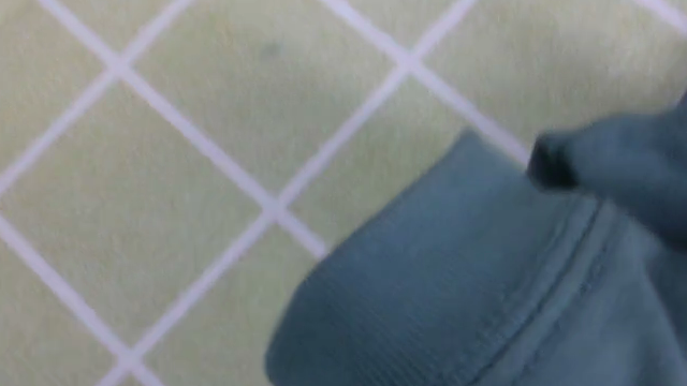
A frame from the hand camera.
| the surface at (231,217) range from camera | 19 centimeters |
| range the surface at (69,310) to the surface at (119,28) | 6 centimeters |
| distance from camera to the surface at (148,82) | 20 centimeters |
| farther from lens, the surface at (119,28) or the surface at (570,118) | the surface at (119,28) |
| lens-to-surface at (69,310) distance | 19 centimeters |
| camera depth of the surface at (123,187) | 19 centimeters |
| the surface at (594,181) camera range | 16 centimeters |
